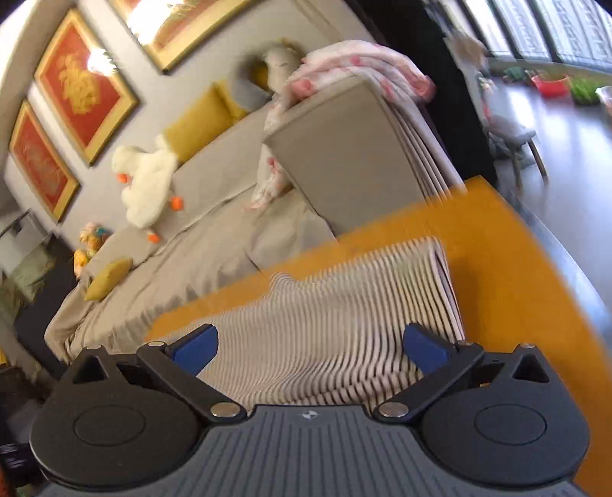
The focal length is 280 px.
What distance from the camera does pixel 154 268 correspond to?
116.5 centimetres

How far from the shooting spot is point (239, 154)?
1163mm

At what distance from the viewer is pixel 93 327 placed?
1.225 meters

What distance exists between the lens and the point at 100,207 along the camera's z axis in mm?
1702

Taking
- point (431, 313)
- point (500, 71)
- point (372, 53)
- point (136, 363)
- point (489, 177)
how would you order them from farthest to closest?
point (500, 71) → point (489, 177) → point (372, 53) → point (431, 313) → point (136, 363)

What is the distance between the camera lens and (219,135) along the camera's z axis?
1233 millimetres

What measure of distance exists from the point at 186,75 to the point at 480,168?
1478 millimetres

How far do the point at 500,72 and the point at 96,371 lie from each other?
3748 millimetres

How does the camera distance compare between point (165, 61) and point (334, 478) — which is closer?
point (334, 478)

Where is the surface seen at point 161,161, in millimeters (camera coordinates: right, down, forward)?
(-800, -529, 1335)

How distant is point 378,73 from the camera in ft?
1.733

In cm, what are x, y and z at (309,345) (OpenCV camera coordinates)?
(0.0, 4.9, 15.9)

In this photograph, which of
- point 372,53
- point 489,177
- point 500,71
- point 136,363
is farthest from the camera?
point 500,71

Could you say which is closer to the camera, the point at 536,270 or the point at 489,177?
the point at 536,270

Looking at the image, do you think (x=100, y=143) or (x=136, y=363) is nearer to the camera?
(x=136, y=363)

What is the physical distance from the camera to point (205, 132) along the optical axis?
1235 mm

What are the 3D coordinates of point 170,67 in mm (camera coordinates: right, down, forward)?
(-735, -1009, 1117)

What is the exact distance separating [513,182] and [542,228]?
1.027ft

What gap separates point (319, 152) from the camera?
1.712ft

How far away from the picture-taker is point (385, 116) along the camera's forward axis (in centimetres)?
46.3

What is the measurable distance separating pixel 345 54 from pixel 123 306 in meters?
1.289

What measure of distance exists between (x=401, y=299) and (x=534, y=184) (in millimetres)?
1192

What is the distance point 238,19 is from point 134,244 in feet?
4.675
